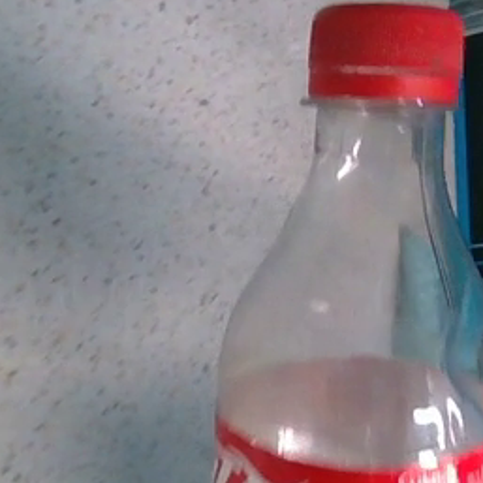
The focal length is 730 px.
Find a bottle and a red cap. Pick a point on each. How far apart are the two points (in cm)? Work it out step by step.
Bottle: pixel (361, 420), depth ~ 14.1 cm
Red cap: pixel (391, 53), depth ~ 13.0 cm
Offset across the image ~ 6.7 cm
Depth offset = 14.1 - 13.0 = 1.1 cm
Distance = sqrt(offset across the image**2 + depth offset**2) = sqrt(6.7**2 + 1.1**2) = 6.8 cm
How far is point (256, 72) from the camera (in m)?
0.399
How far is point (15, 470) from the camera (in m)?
0.245
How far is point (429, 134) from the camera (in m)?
0.143
